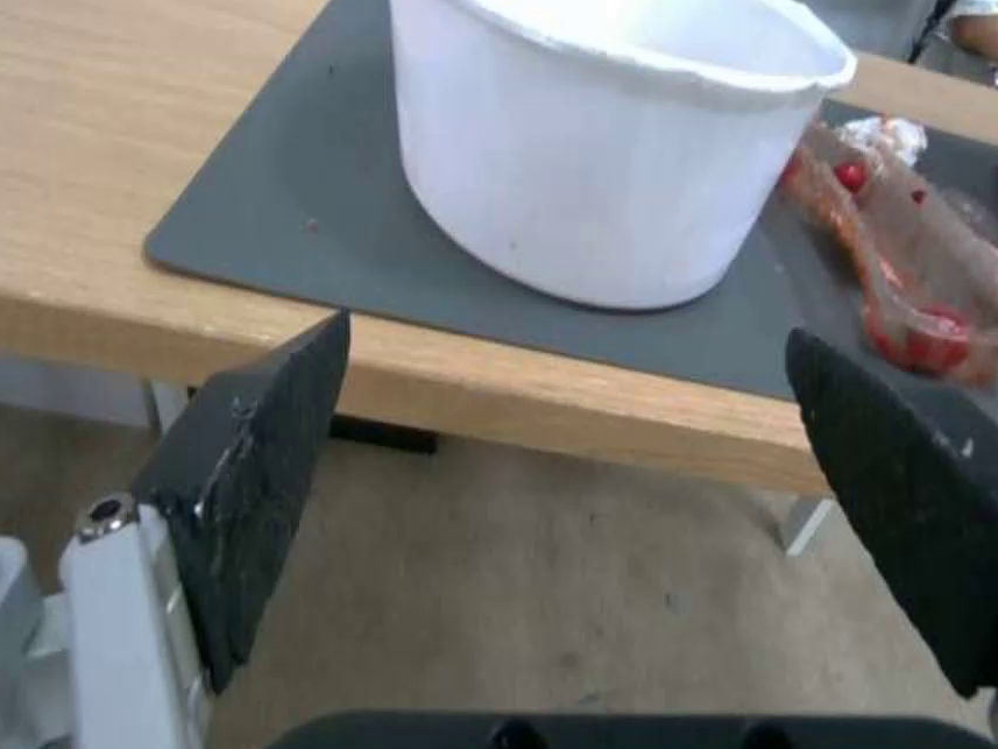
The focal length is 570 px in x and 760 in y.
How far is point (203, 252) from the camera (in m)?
0.237
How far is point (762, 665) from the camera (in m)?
1.004
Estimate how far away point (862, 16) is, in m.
2.917
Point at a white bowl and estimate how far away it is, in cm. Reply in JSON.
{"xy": [610, 94], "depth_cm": 19.8}
